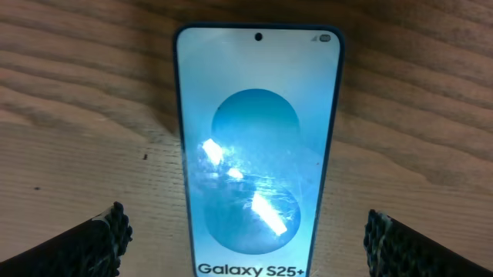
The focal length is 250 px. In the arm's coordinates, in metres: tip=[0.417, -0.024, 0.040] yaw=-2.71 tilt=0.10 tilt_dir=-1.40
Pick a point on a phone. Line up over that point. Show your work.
Phone: at (257, 70)
Spot straight below the gripper: (244, 177)
Gap right in the picture ≈ 0.005 m
Gap up in the picture ≈ 0.055 m
Picture right, in the arm's axes = (cos(yaw), sin(yaw)) = (cos(-2.71), sin(-2.71)) = (-0.908, -0.418)
Picture up, in the arm's axes = (-sin(yaw), cos(yaw)) = (0.418, -0.908)
Move = gap right × picture right + gap up × picture up = 0.005 × (-0.908, -0.418) + 0.055 × (0.418, -0.908) = (0.018, -0.052) m
Goal = tip + move = (0.417, -0.024) + (0.018, -0.052) = (0.435, -0.076) m
Length of the move = √(0.018² + (-0.052)²) = 0.055 m
Already lined up (within 0.02 m)? 0.055 ≥ 0.02, so no
